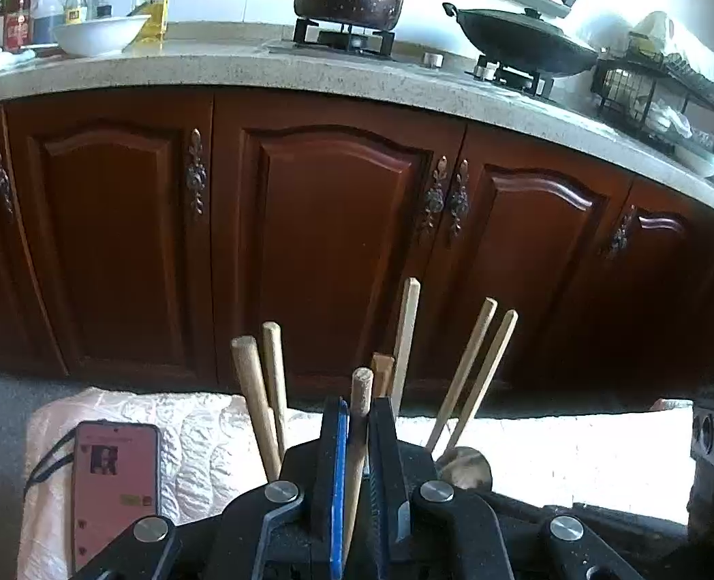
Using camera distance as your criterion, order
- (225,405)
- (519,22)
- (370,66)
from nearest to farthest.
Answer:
(225,405) → (370,66) → (519,22)

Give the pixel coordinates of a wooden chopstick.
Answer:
[358,453]

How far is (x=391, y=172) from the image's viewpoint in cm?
67.4

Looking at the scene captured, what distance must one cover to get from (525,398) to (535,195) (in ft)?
2.027

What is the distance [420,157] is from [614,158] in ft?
1.249

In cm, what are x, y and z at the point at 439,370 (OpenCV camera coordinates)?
(19.6, 18.8, 96.7)

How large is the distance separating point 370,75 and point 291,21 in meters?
0.610

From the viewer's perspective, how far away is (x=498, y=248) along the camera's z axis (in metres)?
0.781

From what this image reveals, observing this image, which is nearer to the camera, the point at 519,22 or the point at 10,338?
the point at 519,22

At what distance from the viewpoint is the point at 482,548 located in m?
0.061

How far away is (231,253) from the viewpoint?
2.378 feet

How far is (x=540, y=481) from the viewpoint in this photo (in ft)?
1.100

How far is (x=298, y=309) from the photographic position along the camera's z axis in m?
0.821

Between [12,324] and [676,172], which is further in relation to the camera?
[12,324]

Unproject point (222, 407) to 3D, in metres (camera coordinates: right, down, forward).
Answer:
(-0.112, 0.096, 0.326)

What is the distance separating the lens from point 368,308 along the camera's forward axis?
0.838 metres

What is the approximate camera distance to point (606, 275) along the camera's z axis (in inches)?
33.39

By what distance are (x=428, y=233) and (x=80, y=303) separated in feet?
2.348
